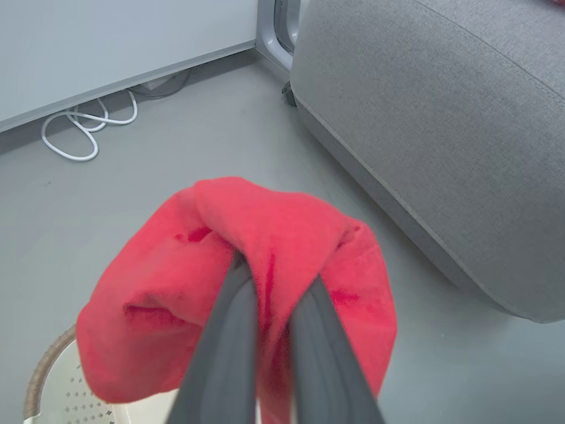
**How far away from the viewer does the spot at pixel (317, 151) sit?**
64.1 centimeters

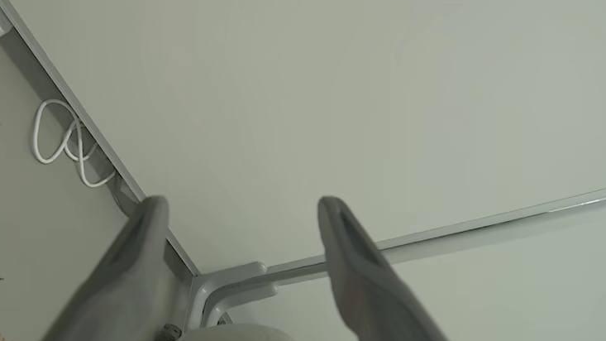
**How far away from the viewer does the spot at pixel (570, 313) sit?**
100.5 centimeters

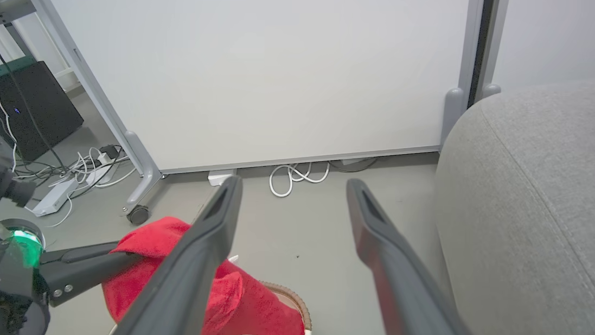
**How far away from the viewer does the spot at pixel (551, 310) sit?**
18.2 centimeters

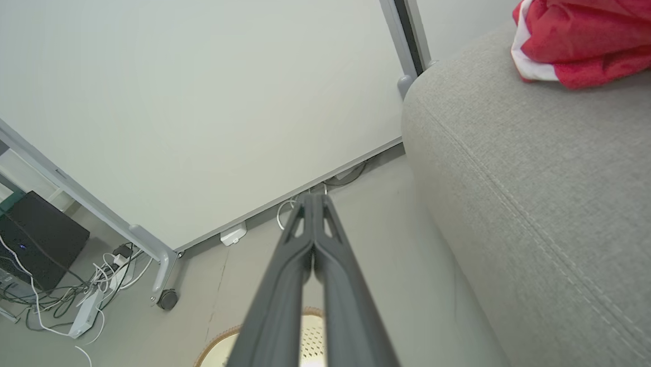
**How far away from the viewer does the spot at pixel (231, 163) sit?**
79.3 centimeters

